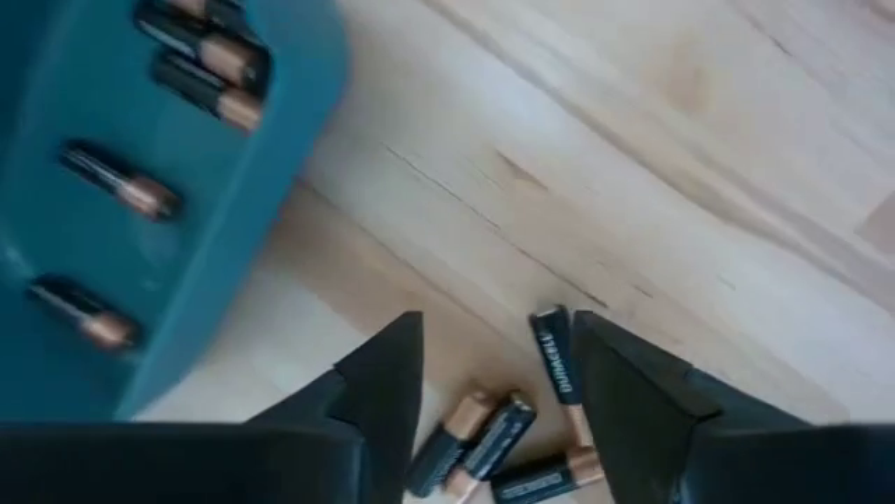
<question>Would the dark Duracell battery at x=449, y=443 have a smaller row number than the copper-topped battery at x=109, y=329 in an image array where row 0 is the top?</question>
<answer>no</answer>
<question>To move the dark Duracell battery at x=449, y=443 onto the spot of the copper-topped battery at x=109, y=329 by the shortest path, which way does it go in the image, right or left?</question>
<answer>left</answer>
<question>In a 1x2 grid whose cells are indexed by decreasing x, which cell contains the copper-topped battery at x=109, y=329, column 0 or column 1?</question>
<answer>column 1</answer>
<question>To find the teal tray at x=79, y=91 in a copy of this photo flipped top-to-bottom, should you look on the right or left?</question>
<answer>left</answer>
